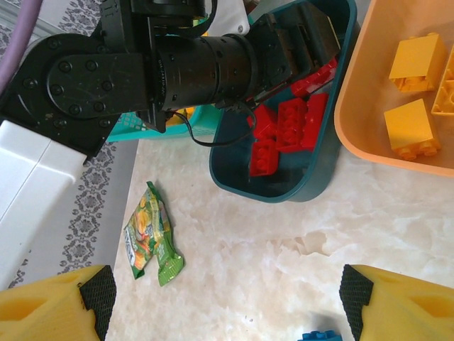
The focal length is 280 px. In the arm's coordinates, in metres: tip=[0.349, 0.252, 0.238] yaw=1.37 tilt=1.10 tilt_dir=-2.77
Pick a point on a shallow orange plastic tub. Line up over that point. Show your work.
Shallow orange plastic tub: pixel (367, 94)
Going straight down, the gripper lands at: (419, 283)
Offset right in the image ~ 0.006 m, ignoring height (the point only appears left of the landing spot because of the viewpoint)
Offset up in the image ~ 0.177 m
Image right, in the arm's axes = (cos(yaw), sin(yaw)) = (cos(1.37), sin(1.37)) = (0.199, 0.980)
Image up, in the arm's axes = (-sin(yaw), cos(yaw)) = (-0.980, 0.199)
Move = offset right * image right + offset up * image up = 0.006 * (0.199, 0.980) + 0.177 * (-0.980, 0.199) = (-0.172, 0.041) m
Goal = tip + move = (0.349, 0.252) + (-0.172, 0.041) = (0.177, 0.293) m
Length of the move = sqrt((-0.172)**2 + 0.041**2) = 0.177 m
Lined up to begin with (within 0.02 m)? 0.177 >= 0.02, so no
